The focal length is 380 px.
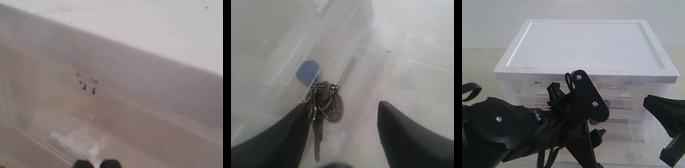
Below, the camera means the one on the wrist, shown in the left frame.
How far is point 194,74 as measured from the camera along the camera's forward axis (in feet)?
0.387

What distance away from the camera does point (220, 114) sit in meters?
0.117

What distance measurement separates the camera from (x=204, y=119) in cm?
12.1

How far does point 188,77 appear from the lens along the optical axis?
0.394ft
